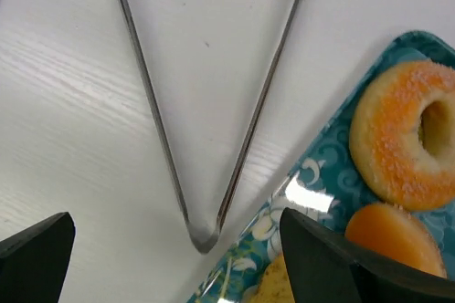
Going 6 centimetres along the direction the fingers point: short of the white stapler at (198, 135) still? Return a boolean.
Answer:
white stapler not found
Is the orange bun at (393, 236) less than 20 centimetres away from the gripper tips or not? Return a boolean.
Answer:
true
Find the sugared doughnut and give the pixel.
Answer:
(417, 136)
